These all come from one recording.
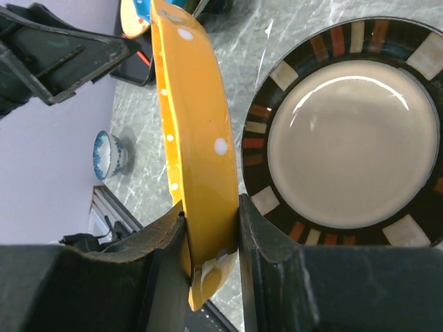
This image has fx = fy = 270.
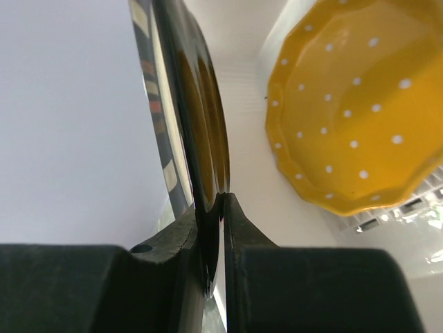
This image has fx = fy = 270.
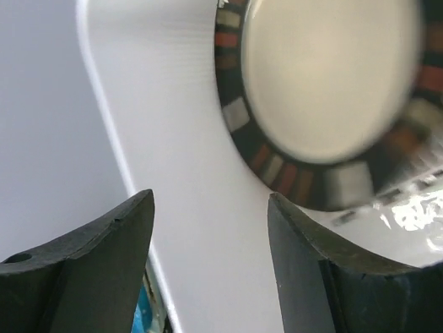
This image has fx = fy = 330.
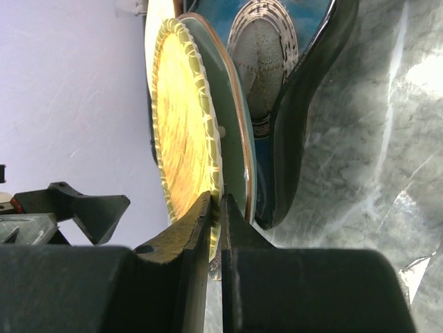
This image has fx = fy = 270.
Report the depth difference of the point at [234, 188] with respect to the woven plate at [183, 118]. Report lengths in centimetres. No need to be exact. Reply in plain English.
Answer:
My estimate is -8 cm.
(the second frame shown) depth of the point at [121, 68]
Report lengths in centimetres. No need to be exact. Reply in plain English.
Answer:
Estimated at 38 cm.
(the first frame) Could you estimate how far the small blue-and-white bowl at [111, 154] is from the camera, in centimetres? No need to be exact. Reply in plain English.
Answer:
It's 61 cm away.
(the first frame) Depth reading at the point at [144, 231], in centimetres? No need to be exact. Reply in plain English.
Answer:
Close to 9 cm.
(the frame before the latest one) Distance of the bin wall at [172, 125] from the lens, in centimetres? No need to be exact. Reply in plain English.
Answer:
30 cm from the camera.
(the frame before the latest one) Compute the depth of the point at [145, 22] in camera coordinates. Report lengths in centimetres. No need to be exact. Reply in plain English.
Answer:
Estimated at 31 cm.
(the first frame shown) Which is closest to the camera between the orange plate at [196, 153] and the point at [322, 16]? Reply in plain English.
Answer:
The orange plate at [196, 153] is nearer.
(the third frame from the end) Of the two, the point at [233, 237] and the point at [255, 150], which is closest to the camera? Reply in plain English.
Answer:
The point at [233, 237] sits closer.
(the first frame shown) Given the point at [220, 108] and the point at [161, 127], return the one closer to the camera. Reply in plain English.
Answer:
The point at [220, 108] sits closer.
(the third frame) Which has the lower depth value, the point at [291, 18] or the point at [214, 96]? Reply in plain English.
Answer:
Should be the point at [291, 18].
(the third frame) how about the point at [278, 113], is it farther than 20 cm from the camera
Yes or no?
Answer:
yes
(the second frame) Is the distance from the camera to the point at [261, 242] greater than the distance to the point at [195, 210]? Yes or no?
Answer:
no
